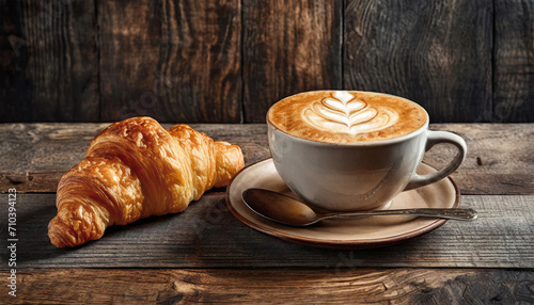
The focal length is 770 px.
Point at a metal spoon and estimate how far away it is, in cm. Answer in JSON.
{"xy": [311, 214], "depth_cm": 48.8}
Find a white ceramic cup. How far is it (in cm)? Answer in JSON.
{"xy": [357, 167], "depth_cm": 46.9}
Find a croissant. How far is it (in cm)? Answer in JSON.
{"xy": [138, 177], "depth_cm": 51.5}
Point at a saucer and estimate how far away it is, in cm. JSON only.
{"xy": [342, 227], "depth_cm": 48.5}
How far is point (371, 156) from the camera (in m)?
0.465
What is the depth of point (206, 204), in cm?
54.7
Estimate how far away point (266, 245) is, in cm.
48.9
